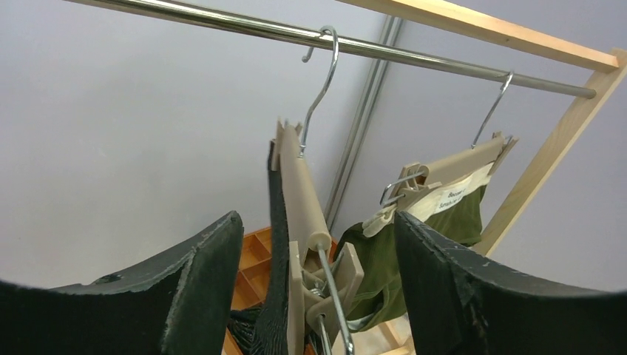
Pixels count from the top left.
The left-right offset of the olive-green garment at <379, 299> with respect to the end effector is 5.9cm to the right.
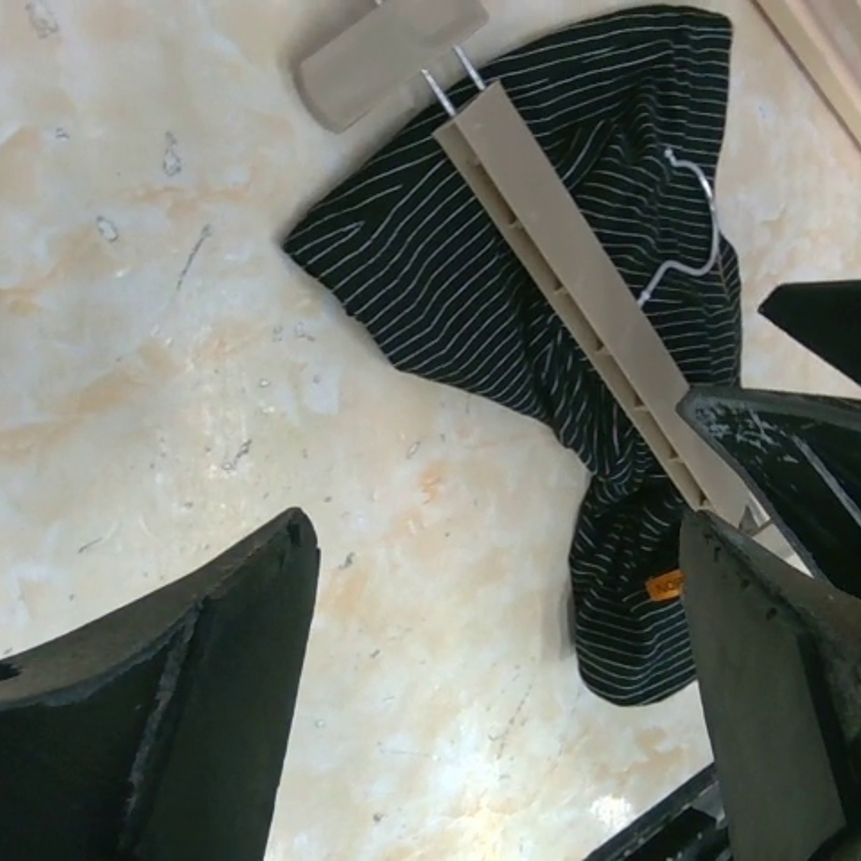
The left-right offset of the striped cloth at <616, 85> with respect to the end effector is 4.3cm to the right.
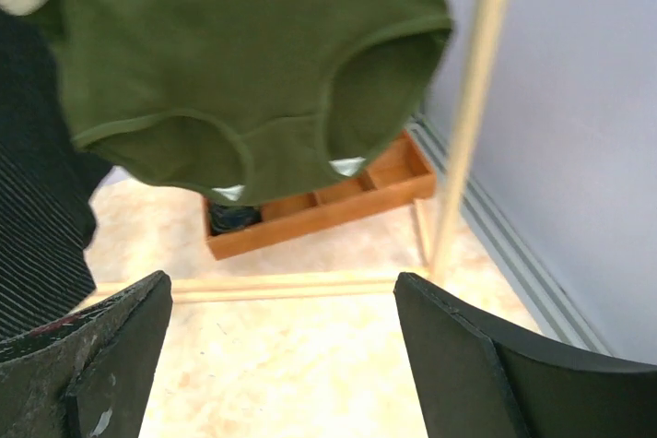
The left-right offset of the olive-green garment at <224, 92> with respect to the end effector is 4.5cm to the left.
